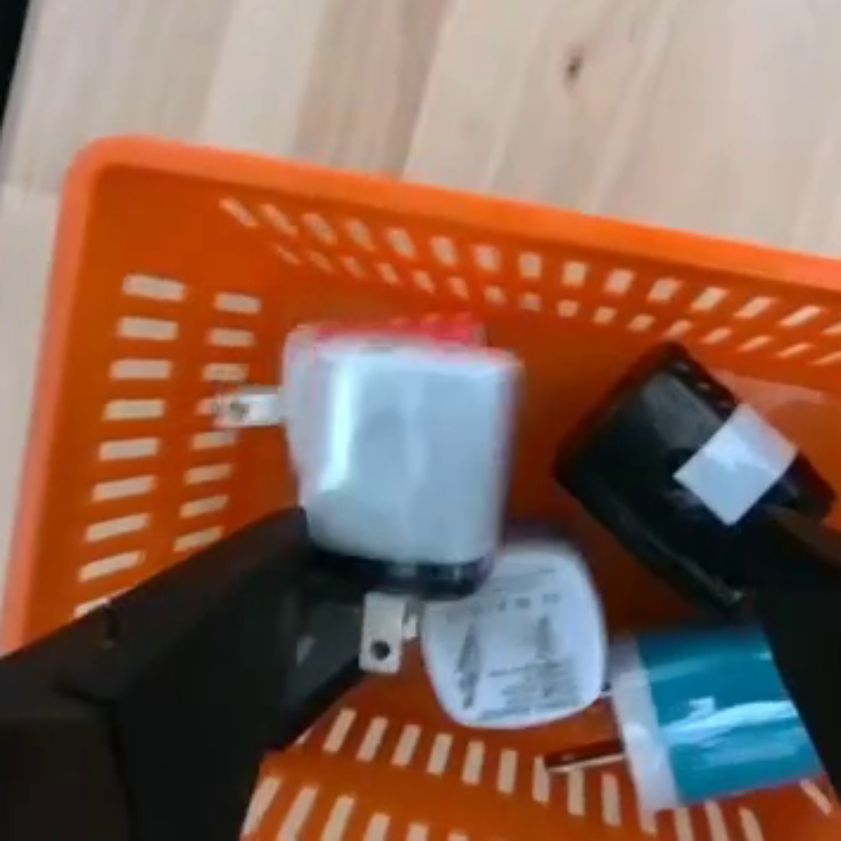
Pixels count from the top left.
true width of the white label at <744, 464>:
1.6 centimetres.
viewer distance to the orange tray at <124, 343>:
12.3 centimetres.
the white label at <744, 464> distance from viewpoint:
12.2 centimetres.
